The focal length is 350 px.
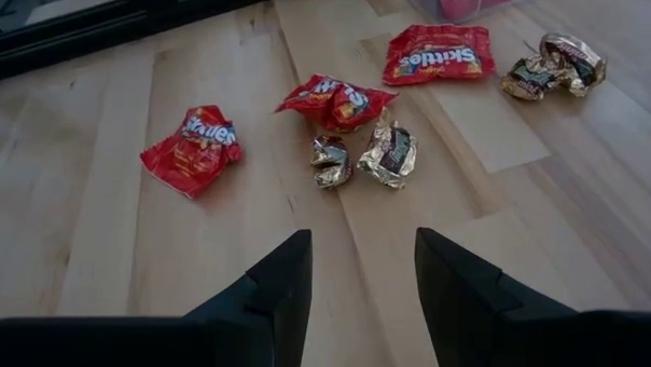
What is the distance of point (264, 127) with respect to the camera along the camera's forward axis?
0.274 meters

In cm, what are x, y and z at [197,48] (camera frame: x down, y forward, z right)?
(-14.1, 36.2, -13.4)

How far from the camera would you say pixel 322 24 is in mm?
349

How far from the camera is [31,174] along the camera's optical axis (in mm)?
287

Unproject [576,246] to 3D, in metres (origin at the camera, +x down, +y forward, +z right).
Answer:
(0.033, 0.182, 0.131)

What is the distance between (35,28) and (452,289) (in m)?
0.529

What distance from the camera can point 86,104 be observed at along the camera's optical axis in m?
0.334

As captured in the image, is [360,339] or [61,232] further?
[61,232]

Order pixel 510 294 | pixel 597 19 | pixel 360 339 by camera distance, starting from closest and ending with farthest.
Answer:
pixel 510 294 → pixel 360 339 → pixel 597 19

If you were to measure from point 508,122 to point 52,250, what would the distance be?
324 mm

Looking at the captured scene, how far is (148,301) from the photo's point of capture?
0.666 feet

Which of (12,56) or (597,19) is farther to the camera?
(12,56)

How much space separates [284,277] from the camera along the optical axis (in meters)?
0.073

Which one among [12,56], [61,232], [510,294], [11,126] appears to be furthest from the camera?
[12,56]

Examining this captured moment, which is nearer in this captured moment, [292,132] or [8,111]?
[292,132]

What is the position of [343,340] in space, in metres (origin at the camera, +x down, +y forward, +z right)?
(0.078, 0.174, 0.009)

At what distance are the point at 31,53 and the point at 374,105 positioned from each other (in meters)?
0.397

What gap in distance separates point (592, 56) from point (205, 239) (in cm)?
28.3

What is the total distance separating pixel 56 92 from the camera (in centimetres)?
35.6

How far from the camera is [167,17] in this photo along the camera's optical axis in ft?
1.270

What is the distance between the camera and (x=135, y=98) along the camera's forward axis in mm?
327

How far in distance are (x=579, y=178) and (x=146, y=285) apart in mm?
265

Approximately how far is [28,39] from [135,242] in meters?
0.343
